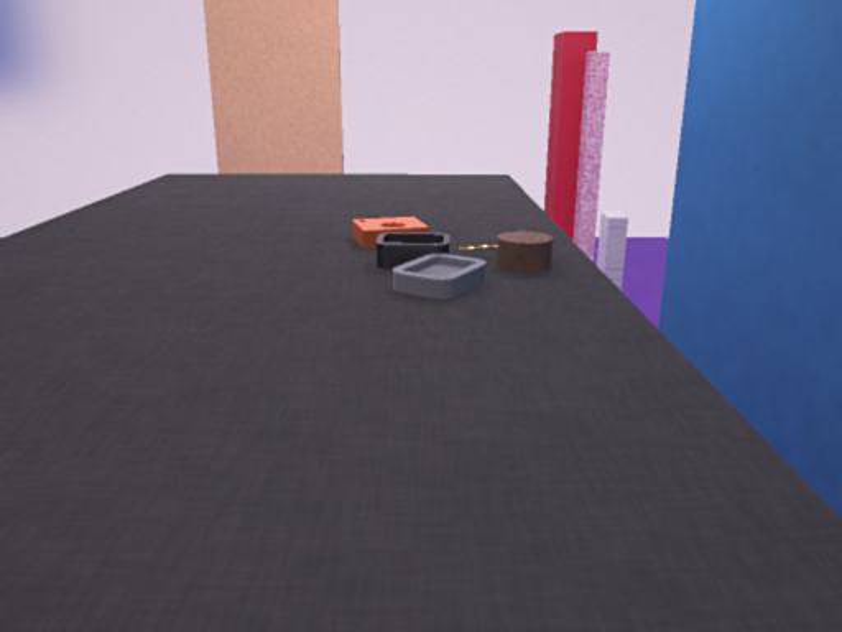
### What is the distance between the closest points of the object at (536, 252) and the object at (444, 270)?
3.7 centimetres

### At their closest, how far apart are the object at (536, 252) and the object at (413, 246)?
4.7 centimetres

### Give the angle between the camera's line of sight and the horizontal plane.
18 deg

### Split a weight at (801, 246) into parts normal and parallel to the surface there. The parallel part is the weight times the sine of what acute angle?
90 deg

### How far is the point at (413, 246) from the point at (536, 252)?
11.7 centimetres

